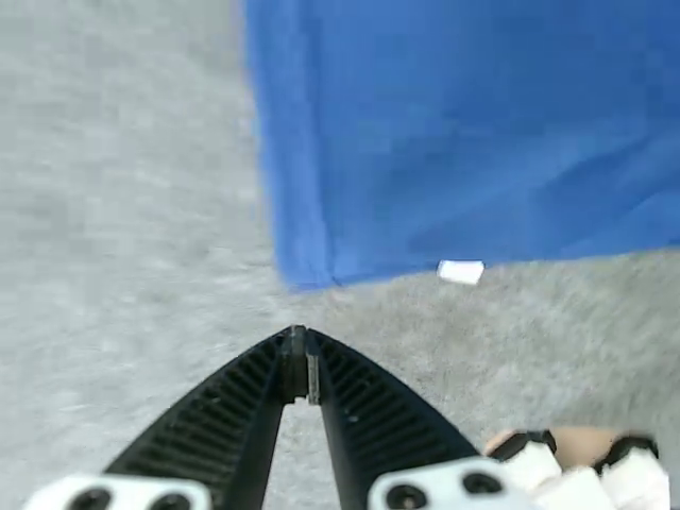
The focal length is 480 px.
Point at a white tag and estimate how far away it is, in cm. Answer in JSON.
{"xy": [459, 272], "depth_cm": 18.4}
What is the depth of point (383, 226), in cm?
17.0
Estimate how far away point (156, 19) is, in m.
0.135
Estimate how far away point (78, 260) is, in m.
0.171
